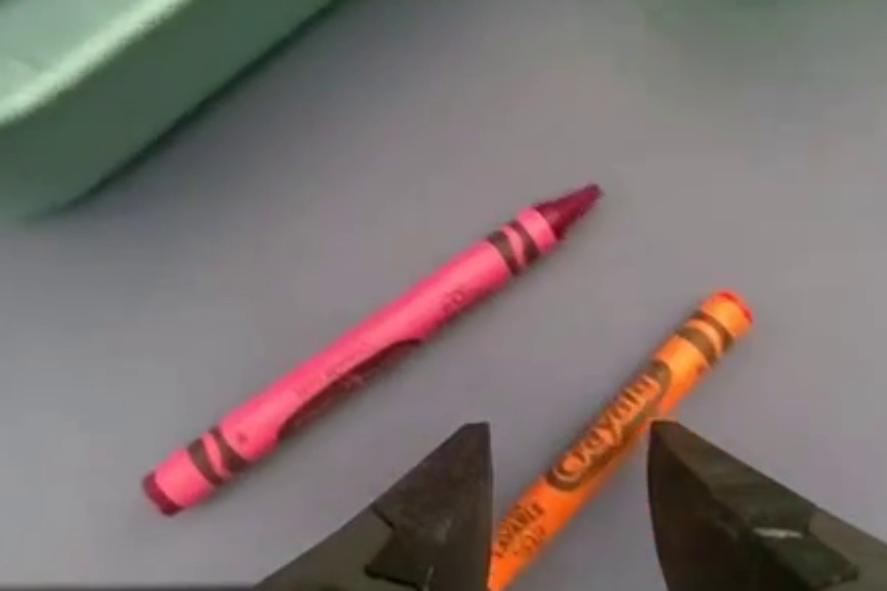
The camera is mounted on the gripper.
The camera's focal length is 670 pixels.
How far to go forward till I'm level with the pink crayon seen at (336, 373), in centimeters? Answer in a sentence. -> Depth-wise, along the approach, the pink crayon seen at (336, 373) lies in front of the fingers by 0.9 cm.
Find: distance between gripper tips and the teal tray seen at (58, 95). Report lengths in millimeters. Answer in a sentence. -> Right now, the teal tray seen at (58, 95) is 89 mm from the gripper tips.
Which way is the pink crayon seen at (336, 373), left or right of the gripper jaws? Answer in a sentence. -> In the photo, the pink crayon seen at (336, 373) is found to the left of the gripper.
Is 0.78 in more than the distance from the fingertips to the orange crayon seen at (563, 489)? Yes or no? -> yes
